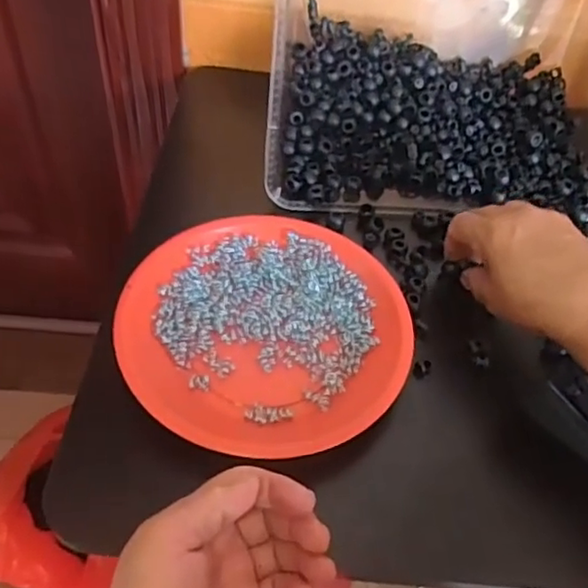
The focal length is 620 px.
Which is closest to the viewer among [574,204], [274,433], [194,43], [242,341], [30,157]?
[274,433]

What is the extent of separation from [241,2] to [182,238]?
278 mm

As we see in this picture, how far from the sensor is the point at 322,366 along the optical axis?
42.2 centimetres

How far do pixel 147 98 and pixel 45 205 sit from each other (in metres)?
0.51

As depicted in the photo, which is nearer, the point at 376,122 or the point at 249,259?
the point at 249,259

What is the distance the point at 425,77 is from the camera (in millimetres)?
568

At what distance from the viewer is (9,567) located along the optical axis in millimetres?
805

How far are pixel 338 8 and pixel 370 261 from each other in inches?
11.80

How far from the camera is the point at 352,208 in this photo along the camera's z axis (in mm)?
533

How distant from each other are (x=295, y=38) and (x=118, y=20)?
191 mm

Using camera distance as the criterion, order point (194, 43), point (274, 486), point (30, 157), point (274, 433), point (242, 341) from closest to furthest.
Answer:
point (274, 486) → point (274, 433) → point (242, 341) → point (194, 43) → point (30, 157)

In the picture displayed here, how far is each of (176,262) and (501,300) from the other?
0.23m

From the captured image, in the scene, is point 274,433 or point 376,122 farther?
point 376,122

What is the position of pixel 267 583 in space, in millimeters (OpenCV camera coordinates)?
(-14, 150, 320)

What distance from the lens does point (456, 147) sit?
1.821 feet

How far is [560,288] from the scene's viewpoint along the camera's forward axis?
1.239 ft

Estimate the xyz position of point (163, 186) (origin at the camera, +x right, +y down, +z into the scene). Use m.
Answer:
(-0.150, -0.125, 0.713)

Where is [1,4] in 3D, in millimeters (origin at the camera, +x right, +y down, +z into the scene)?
(-376, -371, 792)

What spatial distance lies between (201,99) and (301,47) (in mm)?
161

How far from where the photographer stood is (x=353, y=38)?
1.837 feet

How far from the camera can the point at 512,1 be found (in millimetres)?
565

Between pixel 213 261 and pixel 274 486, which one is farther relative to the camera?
pixel 213 261

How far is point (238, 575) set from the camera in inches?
12.28
